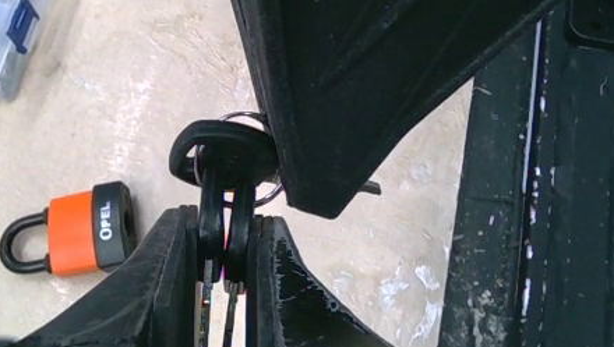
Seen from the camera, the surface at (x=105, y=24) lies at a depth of 37.5 cm.
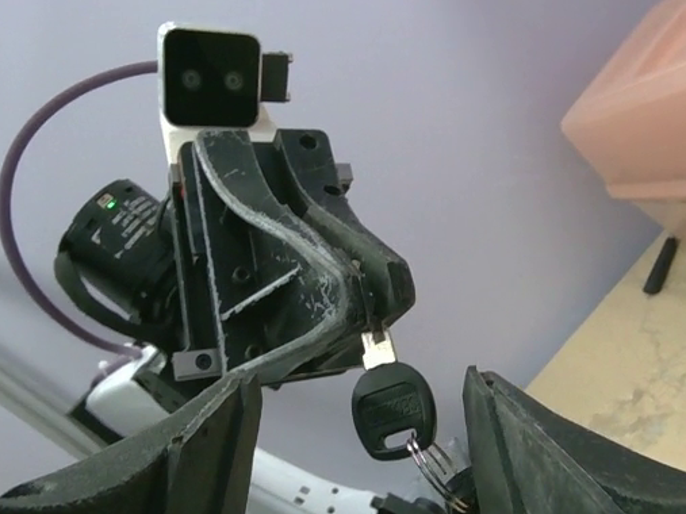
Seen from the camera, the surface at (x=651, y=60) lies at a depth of 53.0 cm.
